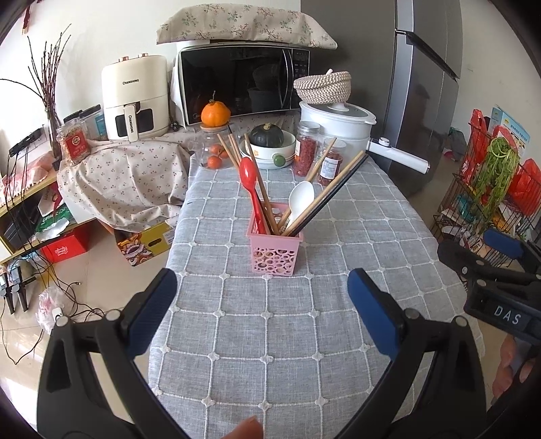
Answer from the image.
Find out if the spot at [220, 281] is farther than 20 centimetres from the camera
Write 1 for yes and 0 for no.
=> 1
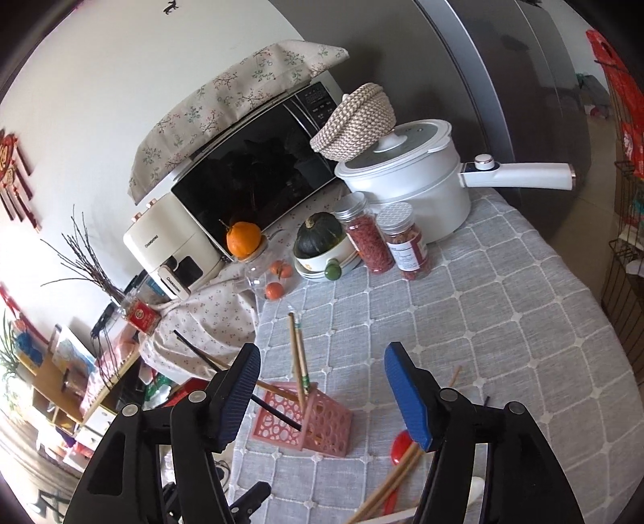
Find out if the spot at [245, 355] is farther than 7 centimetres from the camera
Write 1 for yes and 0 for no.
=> 1
